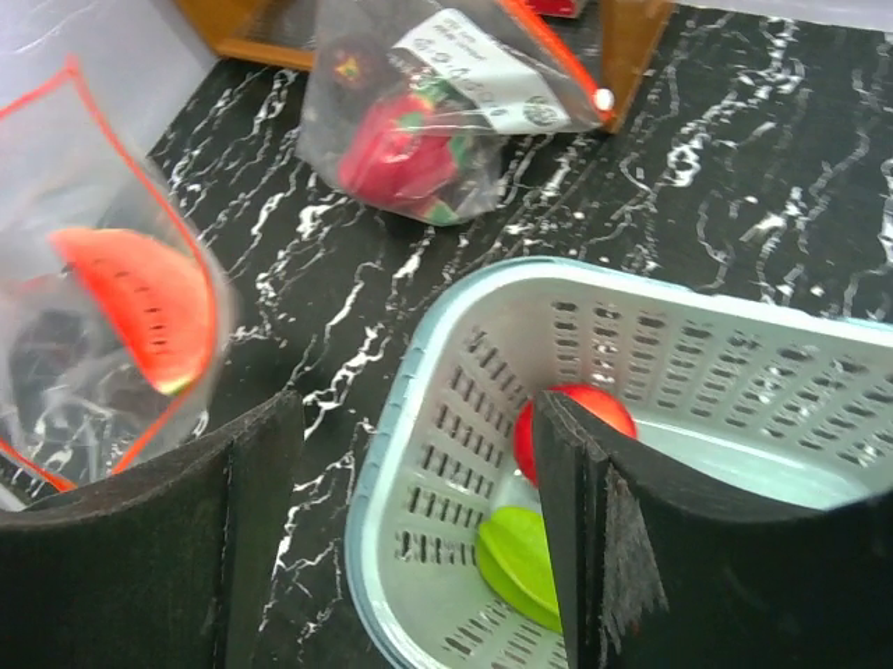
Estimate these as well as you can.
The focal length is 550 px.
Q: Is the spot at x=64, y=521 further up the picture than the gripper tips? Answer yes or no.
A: No.
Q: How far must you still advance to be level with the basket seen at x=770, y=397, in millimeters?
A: 84 mm forward.
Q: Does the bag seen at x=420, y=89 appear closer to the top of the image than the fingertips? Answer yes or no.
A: Yes.
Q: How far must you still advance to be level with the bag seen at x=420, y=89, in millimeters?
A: 324 mm forward.
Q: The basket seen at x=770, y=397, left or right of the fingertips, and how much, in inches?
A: For the basket seen at x=770, y=397: 8 in to the right.
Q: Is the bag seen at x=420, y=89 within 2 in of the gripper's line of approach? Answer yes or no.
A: no
